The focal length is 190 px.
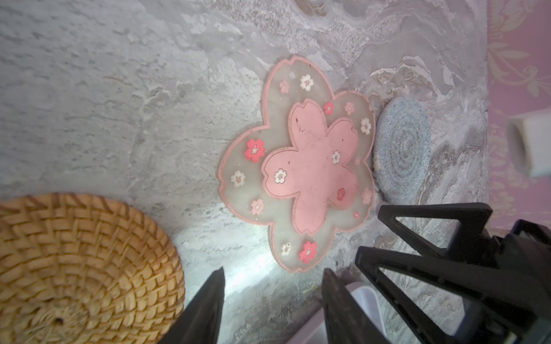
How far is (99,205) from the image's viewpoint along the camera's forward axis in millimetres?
91

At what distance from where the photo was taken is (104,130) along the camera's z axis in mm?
94

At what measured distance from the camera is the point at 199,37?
111mm

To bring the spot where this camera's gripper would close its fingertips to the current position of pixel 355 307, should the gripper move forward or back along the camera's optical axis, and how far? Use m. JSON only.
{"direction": "back", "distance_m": 0.026}

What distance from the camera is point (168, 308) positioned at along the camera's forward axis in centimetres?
11.0

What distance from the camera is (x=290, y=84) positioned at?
14.2 centimetres

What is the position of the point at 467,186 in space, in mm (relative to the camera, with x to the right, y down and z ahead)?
(318, 28, 316)

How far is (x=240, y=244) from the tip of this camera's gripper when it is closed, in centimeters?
4.5

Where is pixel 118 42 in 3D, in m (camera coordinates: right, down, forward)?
(-0.076, -0.058, 0.094)

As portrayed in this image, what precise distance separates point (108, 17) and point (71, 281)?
0.118 metres

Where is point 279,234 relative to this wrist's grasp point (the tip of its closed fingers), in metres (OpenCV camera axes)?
(0.005, -0.004, 0.052)

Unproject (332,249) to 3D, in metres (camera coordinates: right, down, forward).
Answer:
(0.054, 0.069, 0.177)

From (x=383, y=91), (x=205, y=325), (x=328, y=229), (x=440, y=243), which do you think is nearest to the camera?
(x=205, y=325)

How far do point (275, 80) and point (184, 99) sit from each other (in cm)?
6.2

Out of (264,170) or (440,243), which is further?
(440,243)

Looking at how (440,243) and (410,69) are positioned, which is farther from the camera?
(440,243)

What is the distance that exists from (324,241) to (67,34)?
0.648 ft

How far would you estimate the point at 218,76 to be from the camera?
0.118 meters

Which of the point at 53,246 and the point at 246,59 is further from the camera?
the point at 246,59

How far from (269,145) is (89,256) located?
0.110m

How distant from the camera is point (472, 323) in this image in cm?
9.6

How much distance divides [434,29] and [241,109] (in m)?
0.266

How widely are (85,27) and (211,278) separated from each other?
0.122 m

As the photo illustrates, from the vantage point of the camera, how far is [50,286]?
0.284 feet

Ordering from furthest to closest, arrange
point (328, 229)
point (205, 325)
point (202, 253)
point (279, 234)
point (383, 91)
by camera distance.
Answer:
point (383, 91) → point (328, 229) → point (279, 234) → point (202, 253) → point (205, 325)

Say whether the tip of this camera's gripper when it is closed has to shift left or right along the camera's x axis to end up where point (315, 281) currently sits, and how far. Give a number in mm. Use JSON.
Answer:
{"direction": "right", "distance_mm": 37}

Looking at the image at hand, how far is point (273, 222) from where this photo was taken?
0.143 m
